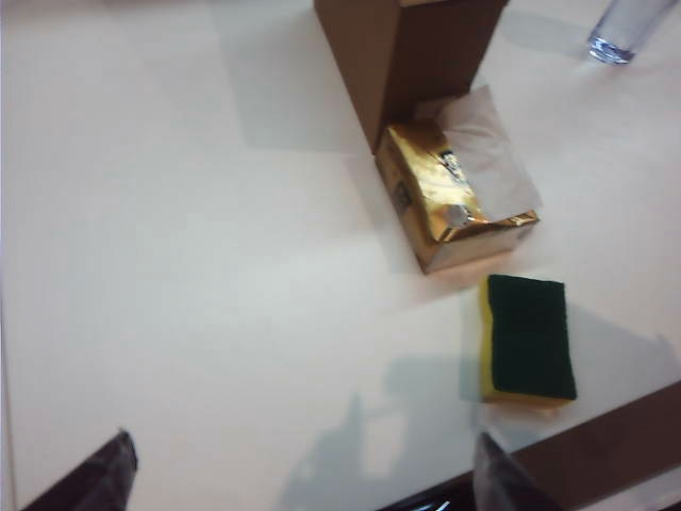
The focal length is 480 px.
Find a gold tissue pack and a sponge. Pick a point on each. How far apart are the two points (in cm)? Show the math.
Gold tissue pack: pixel (450, 231), depth ≈ 40.9 cm
Sponge: pixel (526, 348), depth ≈ 39.9 cm
Gap across the image ≈ 11.4 cm
Depth gap = 40.9 − 39.9 = 1.0 cm
Total distance = √(gap across the image² + depth gap²) = √(11.4² + 1.0²) = 11.4 cm
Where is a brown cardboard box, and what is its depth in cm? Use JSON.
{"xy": [405, 52], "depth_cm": 39.3}
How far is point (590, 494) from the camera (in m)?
0.39
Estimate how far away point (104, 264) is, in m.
0.42
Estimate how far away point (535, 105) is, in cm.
56.2
